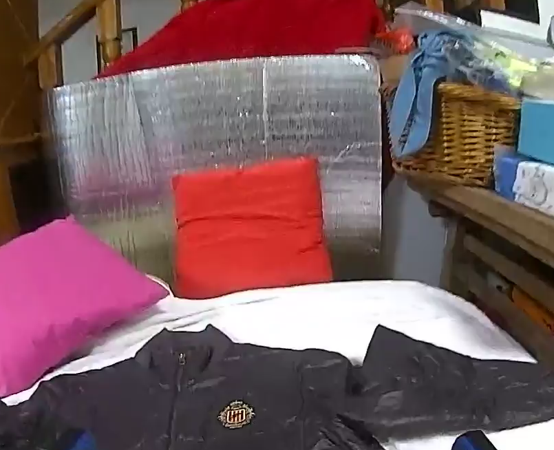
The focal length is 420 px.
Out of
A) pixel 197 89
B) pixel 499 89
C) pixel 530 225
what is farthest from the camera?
pixel 197 89

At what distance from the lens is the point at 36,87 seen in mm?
1188

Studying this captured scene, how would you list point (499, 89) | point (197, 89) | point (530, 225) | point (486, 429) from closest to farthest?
1. point (486, 429)
2. point (530, 225)
3. point (499, 89)
4. point (197, 89)

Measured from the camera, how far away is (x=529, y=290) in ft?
2.84

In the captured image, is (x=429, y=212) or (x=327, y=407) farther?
(x=429, y=212)

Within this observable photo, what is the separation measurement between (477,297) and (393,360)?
787 millimetres

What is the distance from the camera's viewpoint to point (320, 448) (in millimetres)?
451

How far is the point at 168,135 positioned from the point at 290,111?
1.172 ft

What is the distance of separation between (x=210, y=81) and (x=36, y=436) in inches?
39.32

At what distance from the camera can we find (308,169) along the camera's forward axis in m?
1.21

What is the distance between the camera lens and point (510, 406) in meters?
0.49

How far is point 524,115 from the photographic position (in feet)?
2.31

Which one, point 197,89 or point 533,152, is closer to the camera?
point 533,152

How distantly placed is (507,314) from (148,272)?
3.589ft

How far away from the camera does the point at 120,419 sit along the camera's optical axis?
1.745ft

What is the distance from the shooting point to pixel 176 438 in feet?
1.59

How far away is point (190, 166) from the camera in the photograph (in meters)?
1.24

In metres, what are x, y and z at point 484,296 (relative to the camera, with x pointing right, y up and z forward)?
(0.622, -0.192, 1.150)

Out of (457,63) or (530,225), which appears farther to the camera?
(457,63)

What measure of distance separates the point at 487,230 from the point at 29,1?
1.63m

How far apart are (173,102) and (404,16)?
0.68 m

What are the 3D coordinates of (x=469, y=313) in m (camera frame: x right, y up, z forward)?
(0.407, -0.173, 0.815)

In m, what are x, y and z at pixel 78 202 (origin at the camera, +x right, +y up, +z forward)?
(-0.619, 0.090, 1.228)
